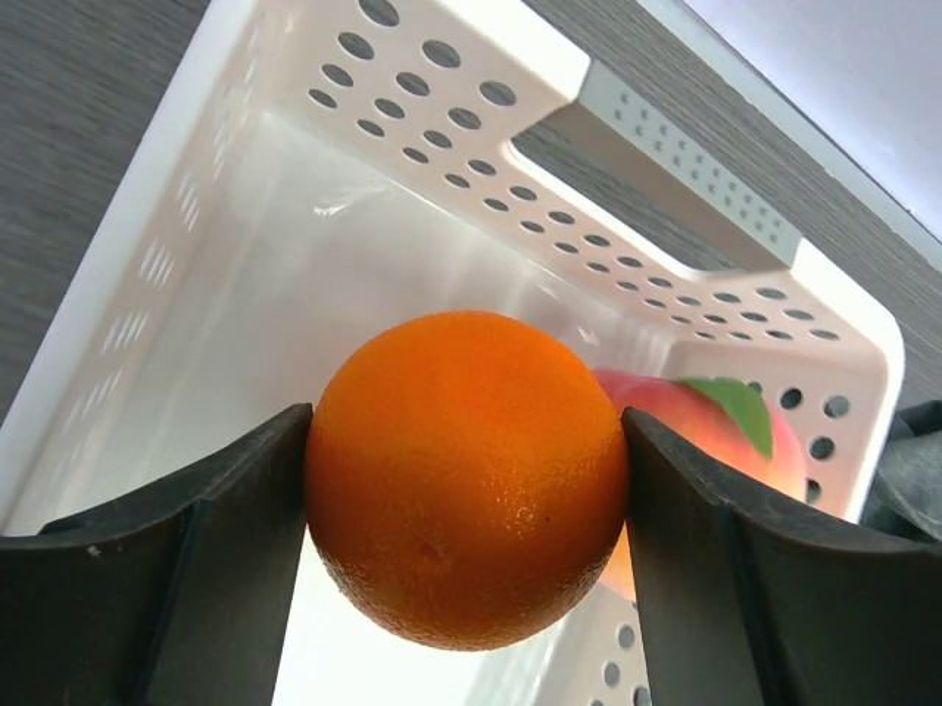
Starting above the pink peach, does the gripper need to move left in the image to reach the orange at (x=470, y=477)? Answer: yes
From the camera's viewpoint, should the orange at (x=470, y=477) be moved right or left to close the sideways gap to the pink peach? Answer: right
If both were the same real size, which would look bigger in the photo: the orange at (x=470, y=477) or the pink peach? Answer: the orange
